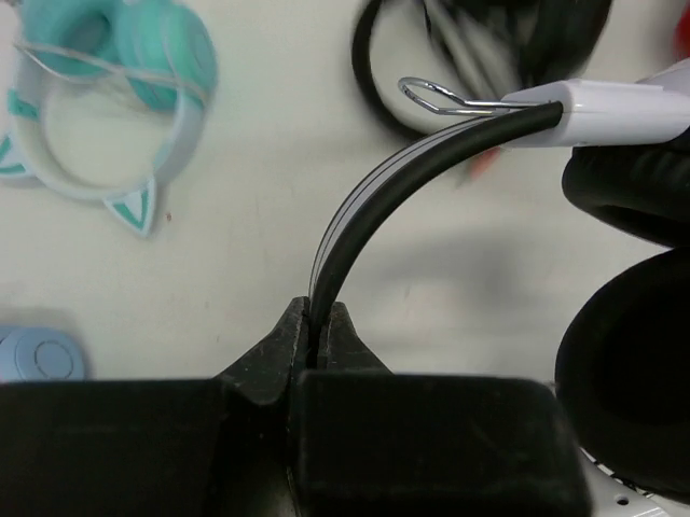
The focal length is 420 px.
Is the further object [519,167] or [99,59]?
[99,59]

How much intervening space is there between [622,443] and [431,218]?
201mm

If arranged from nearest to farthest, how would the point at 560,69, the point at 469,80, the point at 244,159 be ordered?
the point at 560,69 → the point at 469,80 → the point at 244,159

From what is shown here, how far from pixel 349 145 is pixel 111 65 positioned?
224mm

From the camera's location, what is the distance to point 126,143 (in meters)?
0.374

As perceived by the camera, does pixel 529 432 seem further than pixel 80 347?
No

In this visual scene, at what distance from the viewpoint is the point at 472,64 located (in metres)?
0.330

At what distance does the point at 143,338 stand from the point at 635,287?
0.340 metres

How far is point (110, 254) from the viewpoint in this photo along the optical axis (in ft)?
1.201

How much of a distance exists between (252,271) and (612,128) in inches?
10.81

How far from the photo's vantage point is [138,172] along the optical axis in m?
0.354

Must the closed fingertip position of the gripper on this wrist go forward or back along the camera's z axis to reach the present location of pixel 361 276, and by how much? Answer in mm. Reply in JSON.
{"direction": "forward", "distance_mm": 179}

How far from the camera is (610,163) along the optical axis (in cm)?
13.2

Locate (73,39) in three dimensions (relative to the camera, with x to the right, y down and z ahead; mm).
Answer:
(-216, -184, 344)

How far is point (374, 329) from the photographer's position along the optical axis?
322 millimetres

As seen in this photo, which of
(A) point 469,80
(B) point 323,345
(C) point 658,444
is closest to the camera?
(B) point 323,345

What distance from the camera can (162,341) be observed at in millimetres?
349

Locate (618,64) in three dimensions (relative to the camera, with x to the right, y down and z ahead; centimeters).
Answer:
(21.1, -14.9, 31.4)

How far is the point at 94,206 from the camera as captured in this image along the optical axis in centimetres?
37.4

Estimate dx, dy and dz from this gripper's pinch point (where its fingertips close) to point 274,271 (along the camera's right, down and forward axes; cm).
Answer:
(-4.5, -0.9, 19.0)

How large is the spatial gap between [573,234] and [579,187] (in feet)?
0.601

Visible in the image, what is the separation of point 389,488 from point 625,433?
0.167m

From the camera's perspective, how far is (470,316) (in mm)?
311

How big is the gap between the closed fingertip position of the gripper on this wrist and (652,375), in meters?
0.124

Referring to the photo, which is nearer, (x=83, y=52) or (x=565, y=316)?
(x=565, y=316)

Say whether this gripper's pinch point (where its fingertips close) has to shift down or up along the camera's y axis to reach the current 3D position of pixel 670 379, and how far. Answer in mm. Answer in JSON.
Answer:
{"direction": "down", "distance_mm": 25}

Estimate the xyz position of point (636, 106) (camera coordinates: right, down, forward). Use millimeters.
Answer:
(79, -41, 110)
